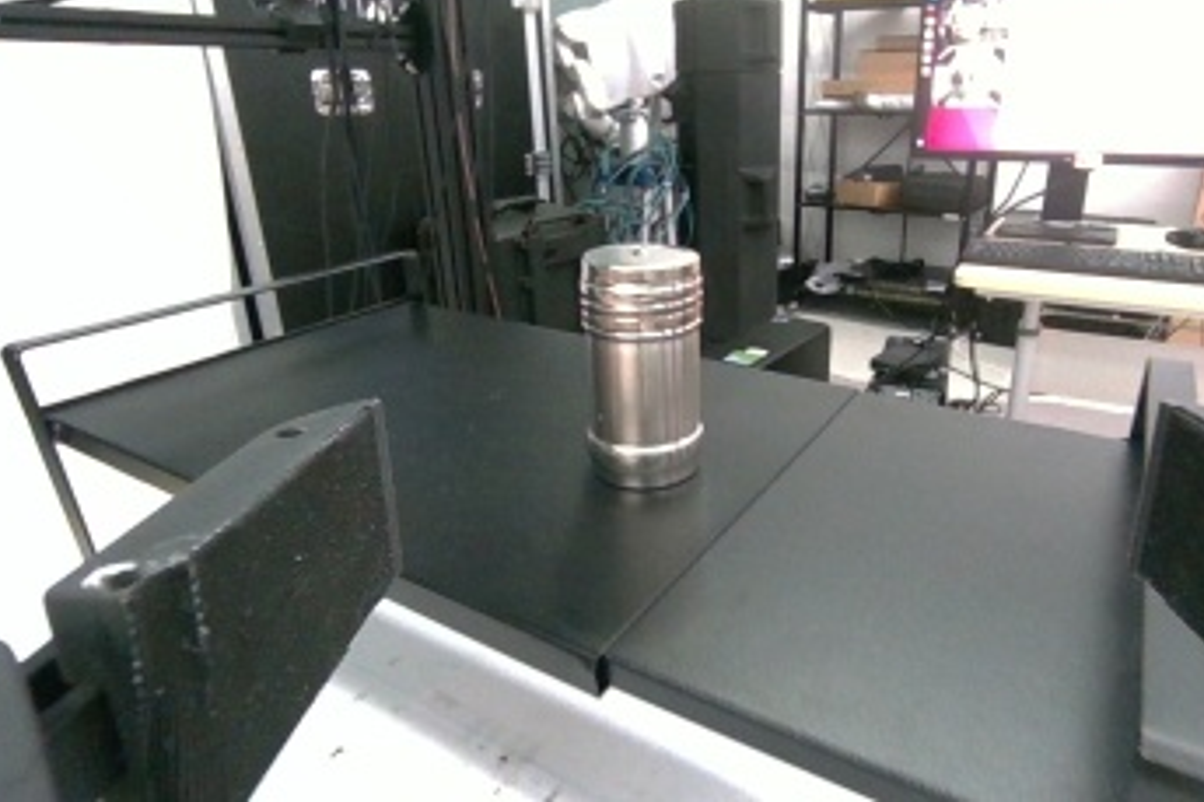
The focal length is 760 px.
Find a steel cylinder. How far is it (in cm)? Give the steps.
Pixel: (638, 278)
Edges: (593, 367), (698, 367)
Apparent span = 698 - 593 = 105 px
Actual span ≈ 3.5 cm
Distance = focal length · actual span / apparent span = 760 · 3.5 / 105 = 25.3 cm
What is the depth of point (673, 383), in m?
0.256
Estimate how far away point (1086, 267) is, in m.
1.253
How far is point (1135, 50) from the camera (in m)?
1.339
